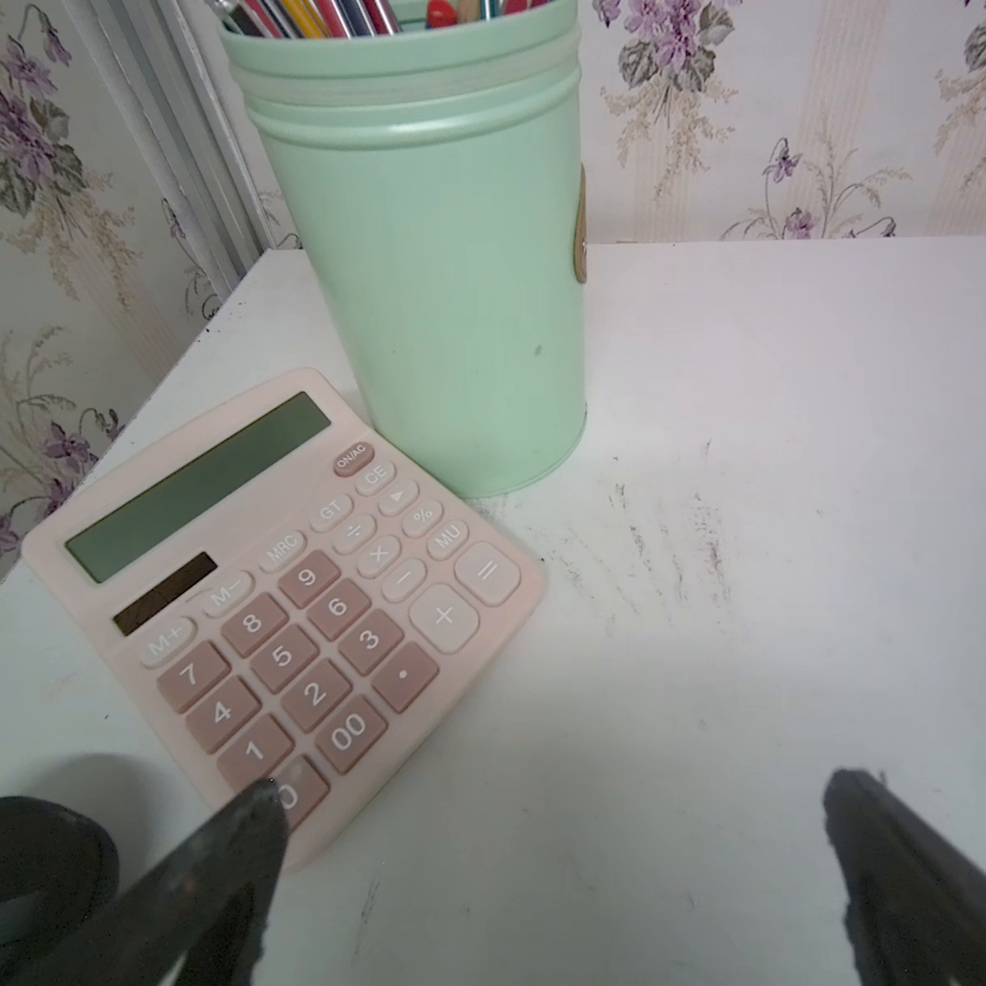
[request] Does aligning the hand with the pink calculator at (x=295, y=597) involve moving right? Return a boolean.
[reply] False
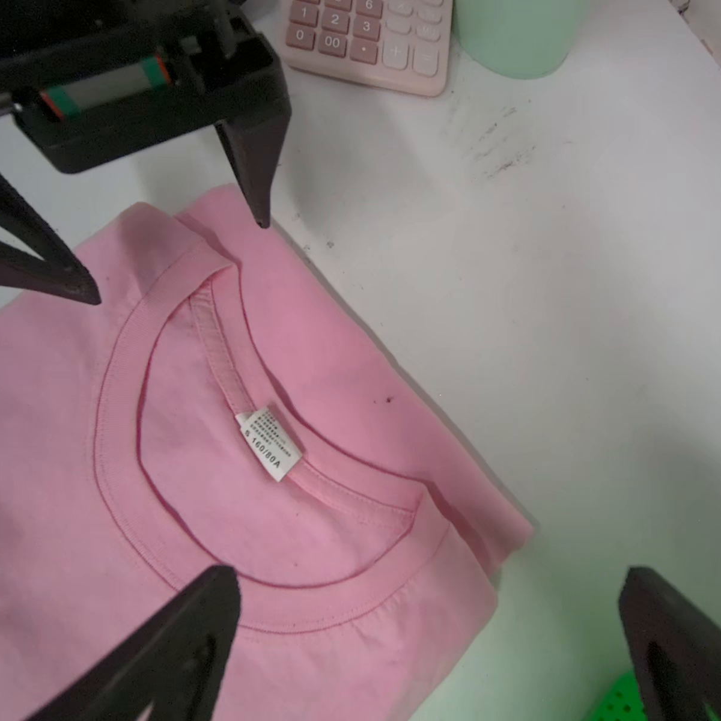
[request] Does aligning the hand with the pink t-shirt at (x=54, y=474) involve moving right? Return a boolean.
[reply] False
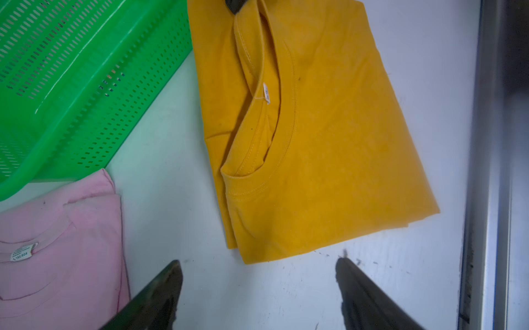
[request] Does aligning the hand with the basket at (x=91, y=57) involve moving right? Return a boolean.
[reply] False
